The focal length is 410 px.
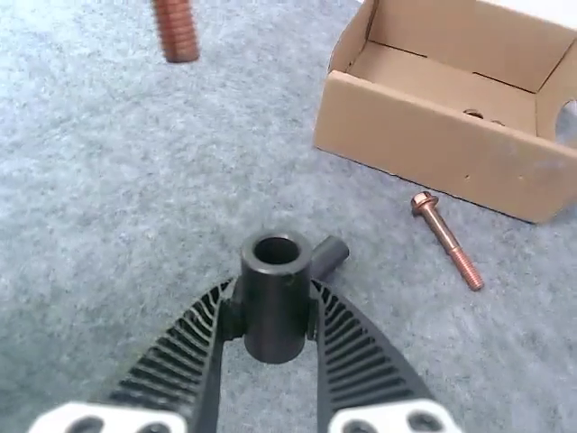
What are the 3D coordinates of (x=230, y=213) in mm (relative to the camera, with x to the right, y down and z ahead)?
(-45, -2, 275)

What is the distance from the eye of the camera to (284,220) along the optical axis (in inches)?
10.95

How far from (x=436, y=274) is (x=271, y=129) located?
169 millimetres

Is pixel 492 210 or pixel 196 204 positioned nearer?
pixel 196 204

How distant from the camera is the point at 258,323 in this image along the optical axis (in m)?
0.117

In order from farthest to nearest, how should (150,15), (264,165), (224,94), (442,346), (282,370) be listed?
(150,15) → (224,94) → (264,165) → (442,346) → (282,370)

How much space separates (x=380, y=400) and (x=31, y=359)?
198 millimetres

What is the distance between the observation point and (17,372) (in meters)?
0.200

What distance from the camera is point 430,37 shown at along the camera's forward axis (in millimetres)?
412

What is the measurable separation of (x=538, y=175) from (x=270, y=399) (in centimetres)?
22.4

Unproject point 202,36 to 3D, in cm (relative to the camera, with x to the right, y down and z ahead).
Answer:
(-9.1, -17.3, 39.2)

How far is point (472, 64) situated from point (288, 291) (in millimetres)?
398

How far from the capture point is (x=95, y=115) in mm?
310

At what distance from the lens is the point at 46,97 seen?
12.37 inches

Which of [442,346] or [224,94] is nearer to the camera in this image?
[442,346]

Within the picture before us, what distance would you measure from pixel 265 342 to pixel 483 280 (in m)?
0.204

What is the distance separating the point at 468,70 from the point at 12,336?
17.40 inches

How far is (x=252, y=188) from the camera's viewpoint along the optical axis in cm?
29.1

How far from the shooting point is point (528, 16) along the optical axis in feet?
1.212

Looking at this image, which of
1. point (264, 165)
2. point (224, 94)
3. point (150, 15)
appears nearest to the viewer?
point (264, 165)

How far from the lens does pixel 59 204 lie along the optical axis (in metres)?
0.260

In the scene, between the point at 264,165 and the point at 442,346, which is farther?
the point at 264,165

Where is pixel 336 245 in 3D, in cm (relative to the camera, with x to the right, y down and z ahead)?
(2.5, 1.8, 25.4)
